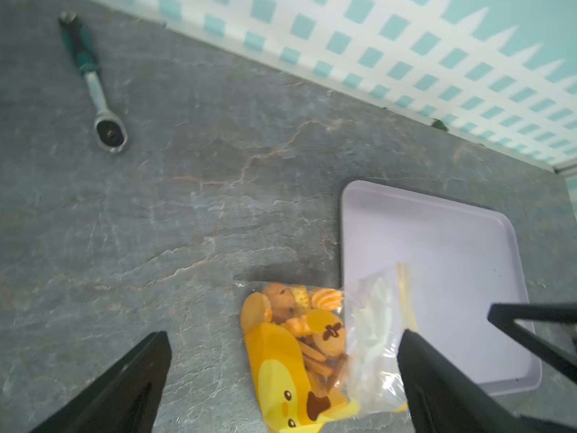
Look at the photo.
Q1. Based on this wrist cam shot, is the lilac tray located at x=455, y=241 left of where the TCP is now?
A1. no

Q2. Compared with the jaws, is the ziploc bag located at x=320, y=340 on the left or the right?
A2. right

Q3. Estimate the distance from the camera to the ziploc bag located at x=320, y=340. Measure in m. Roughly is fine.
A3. 0.23 meters

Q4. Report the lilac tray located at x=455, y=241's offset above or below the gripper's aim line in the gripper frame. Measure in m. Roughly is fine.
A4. 0.14 meters down

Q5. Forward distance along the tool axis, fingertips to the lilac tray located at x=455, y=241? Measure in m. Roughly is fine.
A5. 0.28 meters

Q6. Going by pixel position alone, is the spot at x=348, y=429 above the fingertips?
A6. no

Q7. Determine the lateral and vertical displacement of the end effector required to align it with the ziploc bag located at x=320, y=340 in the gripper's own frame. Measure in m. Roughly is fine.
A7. 0.04 meters right / 0.12 meters down

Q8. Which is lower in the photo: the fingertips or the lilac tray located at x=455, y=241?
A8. the fingertips

